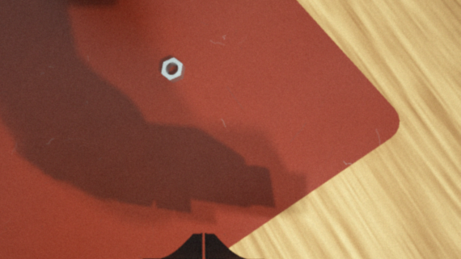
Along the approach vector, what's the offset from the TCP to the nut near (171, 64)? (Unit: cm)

6.3 centimeters

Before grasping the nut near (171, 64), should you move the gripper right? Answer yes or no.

No

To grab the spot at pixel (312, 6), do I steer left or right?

Right

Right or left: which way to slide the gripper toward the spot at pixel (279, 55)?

Right

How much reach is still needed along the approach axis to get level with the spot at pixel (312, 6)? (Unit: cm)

6.2 centimeters

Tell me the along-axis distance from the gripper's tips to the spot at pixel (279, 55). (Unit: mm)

54 millimeters

